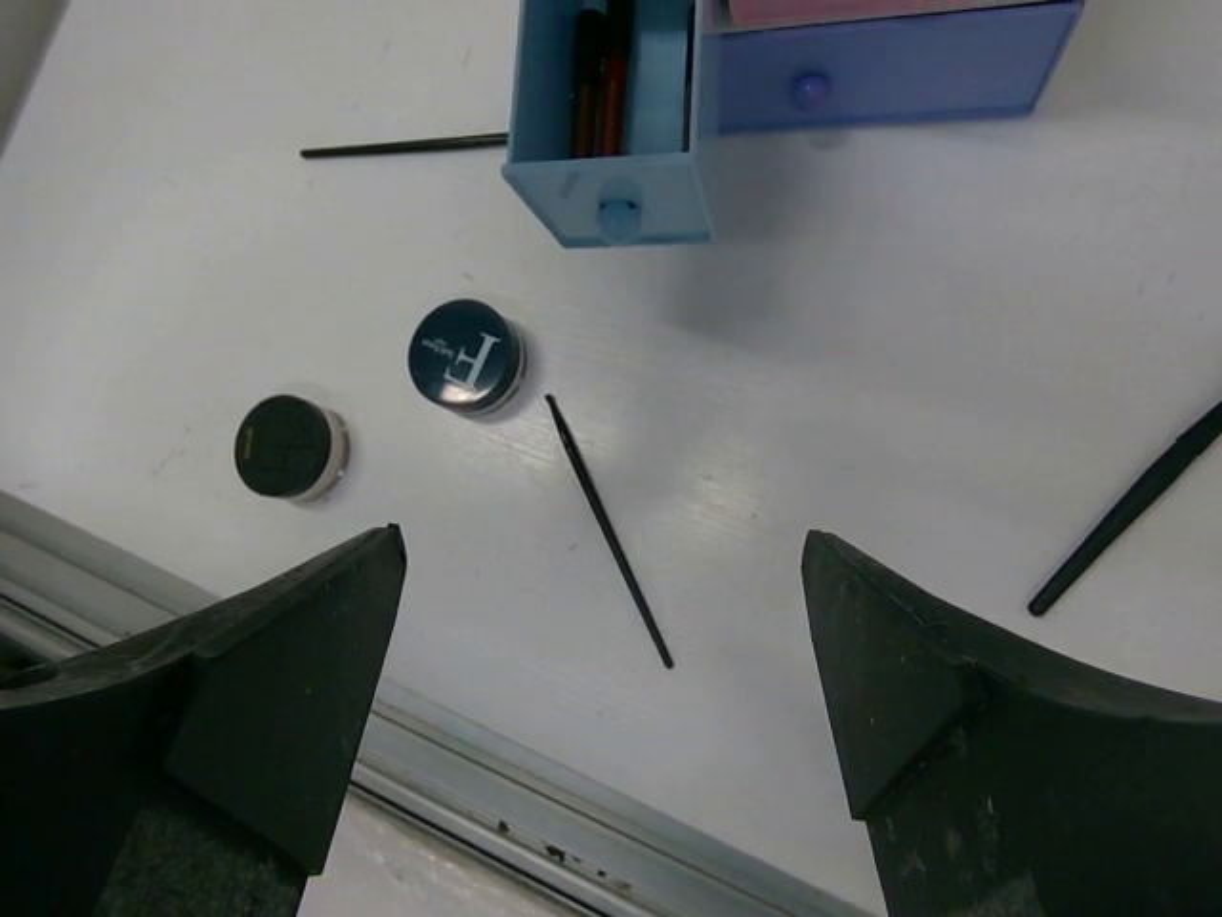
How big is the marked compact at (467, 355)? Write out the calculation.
Physical size ~ 6.8 cm
Opposite edges: (412, 337), (523, 374)
Size in the image = sqrt((523 - 412)**2 + (374 - 337)**2) = 117 px
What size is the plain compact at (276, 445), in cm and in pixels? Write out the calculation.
Physical size ~ 6.8 cm
Opposite edges: (237, 432), (344, 468)
Size in the image = sqrt((344 - 237)**2 + (468 - 432)**2) = 113 px
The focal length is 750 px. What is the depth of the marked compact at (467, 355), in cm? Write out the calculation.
Distance from the camera = focal length * physical size / size in the image = 750 * 6.8 / 117 = 43.6 cm
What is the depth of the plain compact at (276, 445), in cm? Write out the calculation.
Distance from the camera = focal length * physical size / size in the image = 750 * 6.8 / 113 = 45.1 cm
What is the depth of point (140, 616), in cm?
48.9
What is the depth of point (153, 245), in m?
0.526
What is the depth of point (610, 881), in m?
0.392
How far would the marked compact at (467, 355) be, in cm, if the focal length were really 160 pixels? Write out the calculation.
Distance from the camera = focal length * physical size / size in the image = 160 * 6.8 / 117 = 9.3 cm
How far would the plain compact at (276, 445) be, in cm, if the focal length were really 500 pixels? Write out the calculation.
Distance from the camera = focal length * physical size / size in the image = 500 * 6.8 / 113 = 30.1 cm
